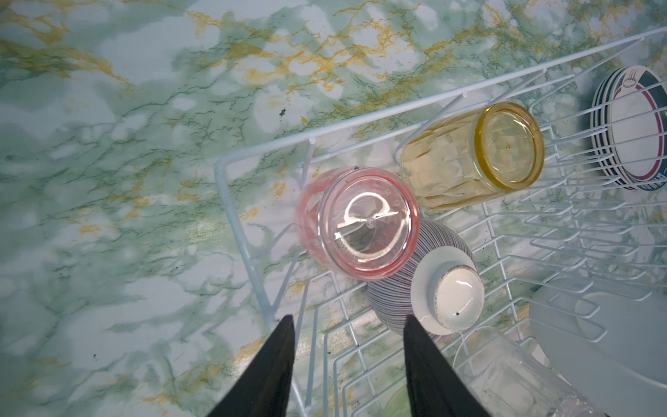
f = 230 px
<question>Sharing only one half of the picture, left or right, which half would mostly show the dish rack at (x=575, y=226)?</question>
<answer>Right.</answer>
<question>To hide the part of the dish rack at (x=575, y=226), which half of the photo should you cover, the right or left?</question>
<answer>Right.</answer>
